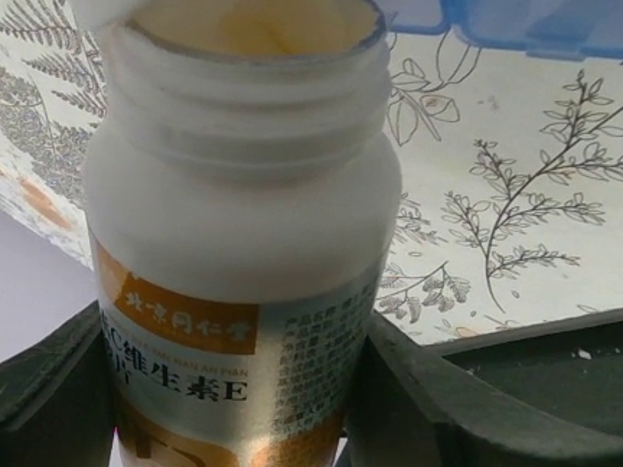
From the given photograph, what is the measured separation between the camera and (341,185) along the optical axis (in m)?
0.083

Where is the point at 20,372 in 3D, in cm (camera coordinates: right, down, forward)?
(-4.3, 2.1, 8.8)

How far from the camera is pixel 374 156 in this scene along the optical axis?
8.8 centimetres

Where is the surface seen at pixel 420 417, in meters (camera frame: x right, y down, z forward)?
(0.014, 0.024, 0.083)

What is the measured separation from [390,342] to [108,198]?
56mm

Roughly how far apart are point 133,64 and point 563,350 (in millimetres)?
195

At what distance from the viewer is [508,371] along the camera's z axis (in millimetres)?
256

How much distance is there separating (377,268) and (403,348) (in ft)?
0.064

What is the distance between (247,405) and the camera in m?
0.099

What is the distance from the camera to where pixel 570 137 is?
13.7 cm

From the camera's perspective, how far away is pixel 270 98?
2.82 inches

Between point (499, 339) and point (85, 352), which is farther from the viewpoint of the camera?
point (499, 339)

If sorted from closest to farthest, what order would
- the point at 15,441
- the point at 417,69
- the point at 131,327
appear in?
the point at 15,441, the point at 131,327, the point at 417,69

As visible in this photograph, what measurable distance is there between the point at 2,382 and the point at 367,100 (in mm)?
64

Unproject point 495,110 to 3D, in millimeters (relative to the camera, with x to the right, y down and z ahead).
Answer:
(39, -27, 140)

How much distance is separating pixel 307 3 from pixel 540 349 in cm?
18.2

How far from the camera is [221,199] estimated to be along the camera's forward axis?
7.8 cm

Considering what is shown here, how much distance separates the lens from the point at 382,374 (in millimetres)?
104

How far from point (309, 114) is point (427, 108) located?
82 mm

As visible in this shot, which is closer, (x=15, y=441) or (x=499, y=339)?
(x=15, y=441)

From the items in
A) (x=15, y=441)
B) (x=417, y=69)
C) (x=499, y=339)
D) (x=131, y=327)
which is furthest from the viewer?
(x=499, y=339)

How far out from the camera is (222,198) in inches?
3.08

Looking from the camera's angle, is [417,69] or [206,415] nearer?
[206,415]
